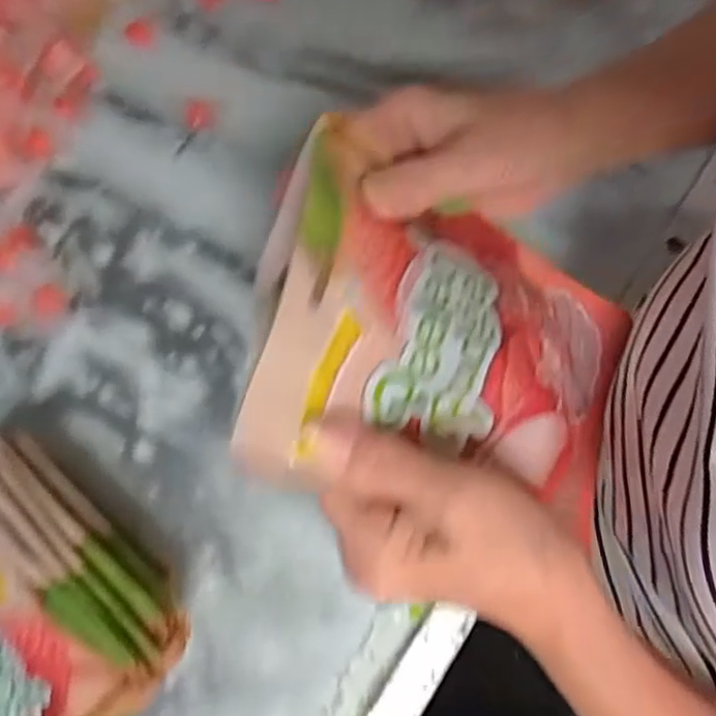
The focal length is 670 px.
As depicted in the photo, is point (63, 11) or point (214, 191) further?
point (63, 11)

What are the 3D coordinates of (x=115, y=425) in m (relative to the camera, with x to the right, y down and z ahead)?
(-0.166, 0.046, 0.455)

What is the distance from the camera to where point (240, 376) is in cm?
46.4

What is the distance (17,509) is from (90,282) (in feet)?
0.60

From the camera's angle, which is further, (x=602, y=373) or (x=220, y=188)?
(x=220, y=188)

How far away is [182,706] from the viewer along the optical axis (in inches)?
16.16

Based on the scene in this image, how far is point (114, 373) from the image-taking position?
0.47 meters

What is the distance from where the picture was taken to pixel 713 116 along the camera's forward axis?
0.33m

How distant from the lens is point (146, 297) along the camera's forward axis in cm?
48.2

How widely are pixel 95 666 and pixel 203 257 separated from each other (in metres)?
0.28

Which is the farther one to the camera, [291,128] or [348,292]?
[291,128]

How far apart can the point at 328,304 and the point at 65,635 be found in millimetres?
236

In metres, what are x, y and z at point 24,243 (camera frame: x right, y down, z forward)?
(-0.242, -0.083, 0.484)

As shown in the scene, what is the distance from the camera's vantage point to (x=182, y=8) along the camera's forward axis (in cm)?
55.8

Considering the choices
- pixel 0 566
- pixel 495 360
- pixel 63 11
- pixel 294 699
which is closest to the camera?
pixel 495 360

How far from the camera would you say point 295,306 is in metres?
0.24

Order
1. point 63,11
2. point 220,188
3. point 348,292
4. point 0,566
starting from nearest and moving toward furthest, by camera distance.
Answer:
point 348,292
point 0,566
point 220,188
point 63,11

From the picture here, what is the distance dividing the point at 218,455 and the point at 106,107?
0.29 metres

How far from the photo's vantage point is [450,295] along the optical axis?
0.911ft

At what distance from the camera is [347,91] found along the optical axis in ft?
1.73

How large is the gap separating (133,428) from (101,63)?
29.5cm

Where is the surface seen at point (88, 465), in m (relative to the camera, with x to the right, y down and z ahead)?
(-0.181, 0.072, 0.447)

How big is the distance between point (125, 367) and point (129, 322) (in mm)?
34
